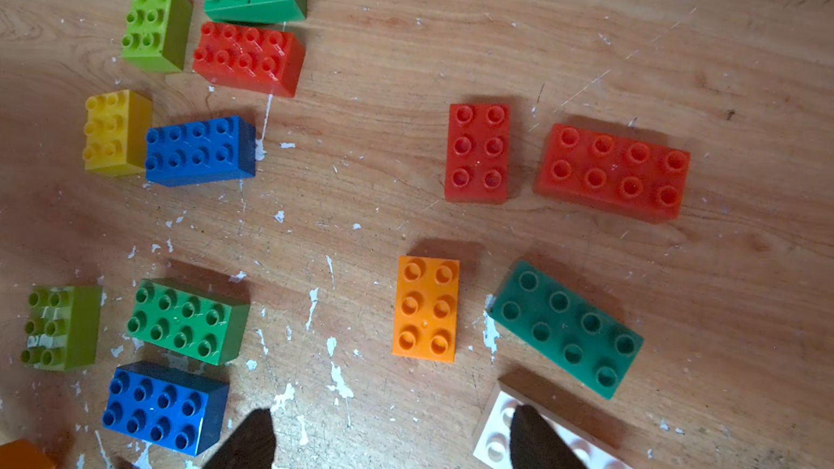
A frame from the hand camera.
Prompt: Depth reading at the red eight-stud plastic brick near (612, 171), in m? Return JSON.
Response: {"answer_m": 0.179}

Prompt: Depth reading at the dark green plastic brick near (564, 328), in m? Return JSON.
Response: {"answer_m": 0.171}

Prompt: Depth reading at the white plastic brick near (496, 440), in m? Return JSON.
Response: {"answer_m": 0.168}

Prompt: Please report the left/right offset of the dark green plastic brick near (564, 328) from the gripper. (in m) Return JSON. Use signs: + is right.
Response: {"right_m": 0.079}

